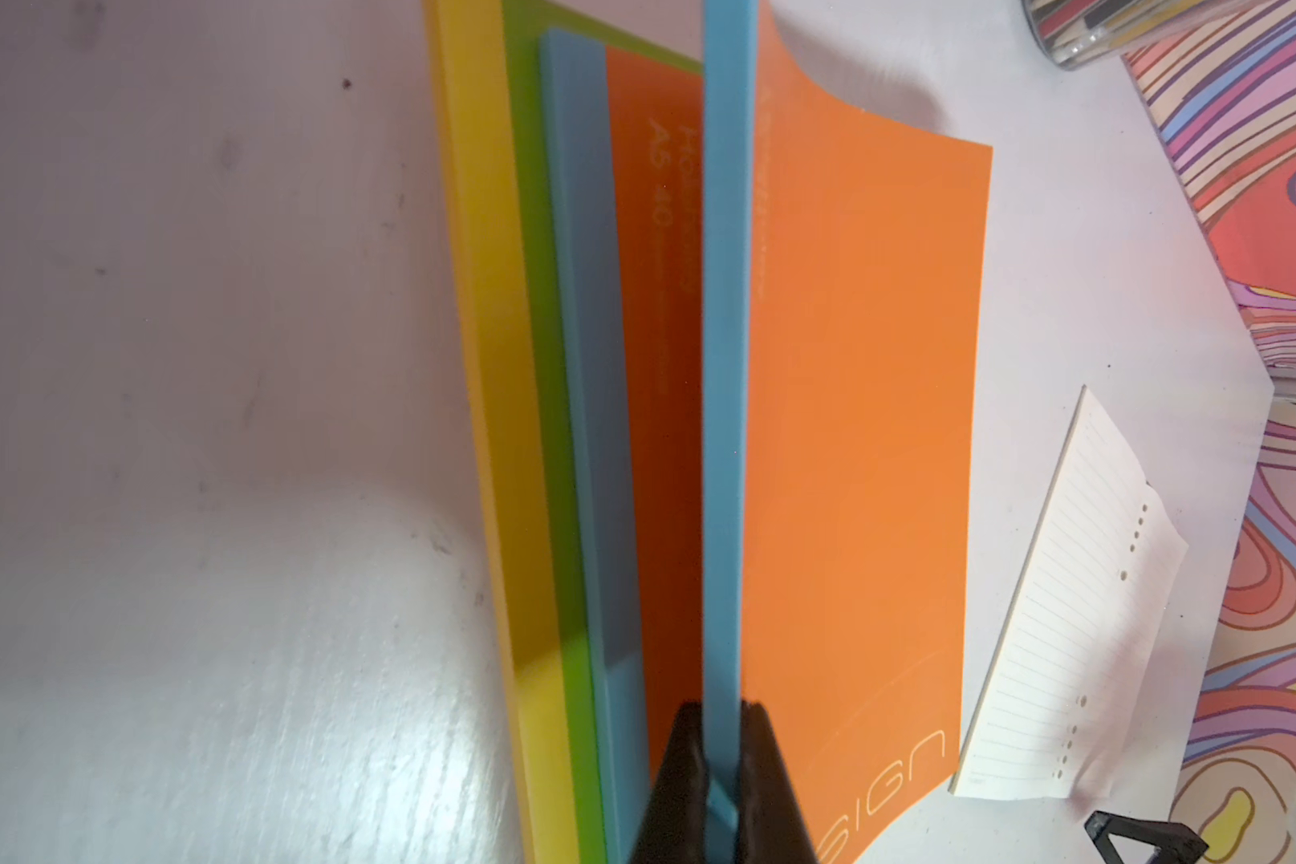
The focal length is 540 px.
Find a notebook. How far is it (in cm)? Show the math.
Location: (1104, 561)
Opposite edges: (1026, 797), (1135, 456)
Size in the image = √((1135 - 1026)² + (797 - 456)²) = 358 px
True size ≈ 21.5 cm
Depth = focal length · true size / size in the image = 540 · 21.5 / 358 = 32.4 cm
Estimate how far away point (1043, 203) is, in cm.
23.6
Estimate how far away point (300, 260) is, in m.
0.09
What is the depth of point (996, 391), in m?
0.24
